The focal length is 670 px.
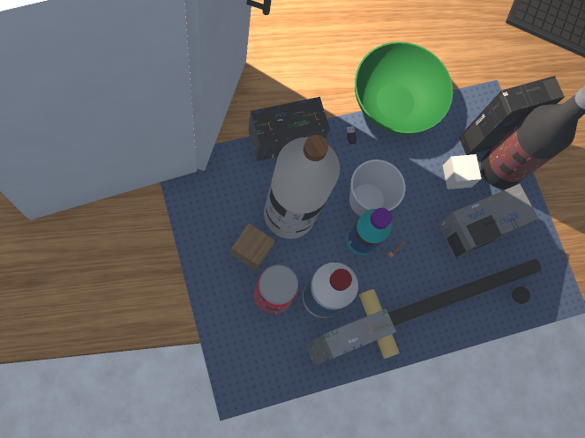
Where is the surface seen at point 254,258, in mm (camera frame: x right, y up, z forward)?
(-60, -63, 1065)

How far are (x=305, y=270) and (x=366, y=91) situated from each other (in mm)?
344

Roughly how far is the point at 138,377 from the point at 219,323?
0.723 metres

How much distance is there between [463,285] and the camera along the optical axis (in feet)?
3.689

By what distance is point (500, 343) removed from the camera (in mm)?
1838

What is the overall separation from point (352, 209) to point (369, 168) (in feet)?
0.266

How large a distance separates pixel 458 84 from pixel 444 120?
81mm

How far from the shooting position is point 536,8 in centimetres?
129.4

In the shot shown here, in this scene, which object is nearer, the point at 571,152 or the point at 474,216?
the point at 474,216

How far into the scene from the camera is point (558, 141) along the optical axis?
1.007m

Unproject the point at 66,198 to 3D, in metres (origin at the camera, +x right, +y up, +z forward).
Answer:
(-0.357, 0.032, 1.056)

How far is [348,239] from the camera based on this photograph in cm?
112.9

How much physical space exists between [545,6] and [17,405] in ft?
4.919

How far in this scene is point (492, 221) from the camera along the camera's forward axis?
43.10 inches

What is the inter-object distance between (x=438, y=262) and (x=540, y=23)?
0.515 meters

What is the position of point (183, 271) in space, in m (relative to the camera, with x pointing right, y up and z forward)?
(-0.177, -0.087, 1.097)

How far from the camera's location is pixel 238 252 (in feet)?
3.493

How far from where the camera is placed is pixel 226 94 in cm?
109.5

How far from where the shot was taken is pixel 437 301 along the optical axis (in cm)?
110.5
